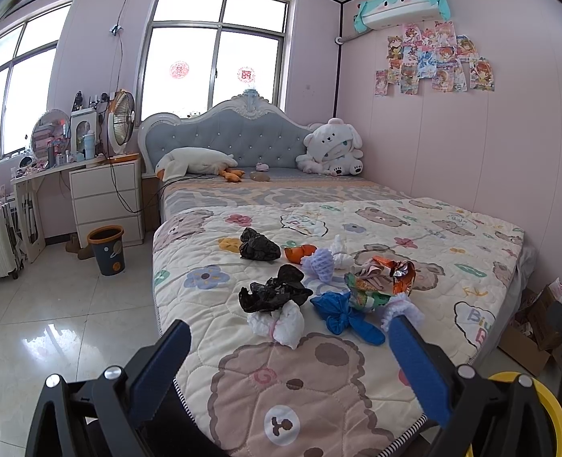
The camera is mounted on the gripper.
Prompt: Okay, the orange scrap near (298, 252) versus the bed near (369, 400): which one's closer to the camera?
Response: The bed.

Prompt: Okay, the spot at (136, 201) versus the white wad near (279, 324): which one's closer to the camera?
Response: The white wad near (279, 324).

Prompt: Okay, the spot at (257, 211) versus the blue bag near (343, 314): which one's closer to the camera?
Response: The blue bag near (343, 314).

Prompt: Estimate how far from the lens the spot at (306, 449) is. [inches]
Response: The depth is 6.5 in.

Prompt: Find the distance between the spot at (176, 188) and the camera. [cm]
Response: It's about 127.9 cm away.

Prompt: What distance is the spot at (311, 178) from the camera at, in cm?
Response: The camera is 204.9 cm from the spot at (311, 178).

